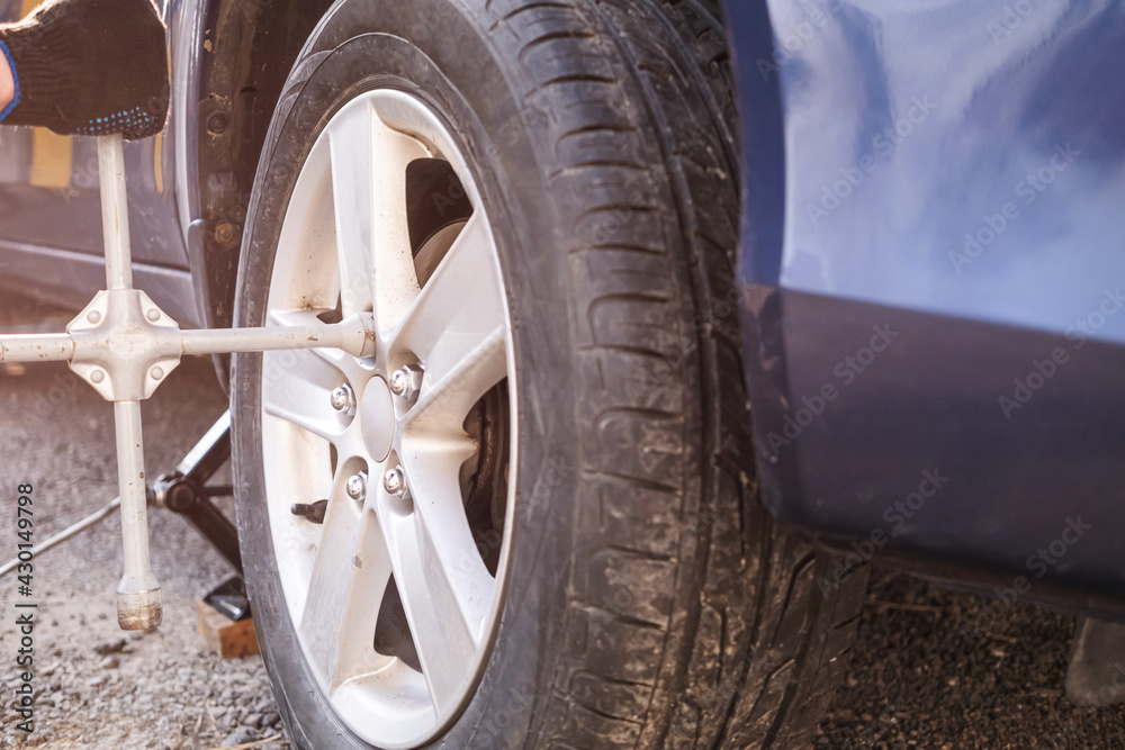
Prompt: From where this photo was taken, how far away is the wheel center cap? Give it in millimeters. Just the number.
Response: 1047

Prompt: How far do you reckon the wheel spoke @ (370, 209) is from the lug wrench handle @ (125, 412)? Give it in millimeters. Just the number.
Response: 214

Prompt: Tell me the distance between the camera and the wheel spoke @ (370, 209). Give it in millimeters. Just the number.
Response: 1054

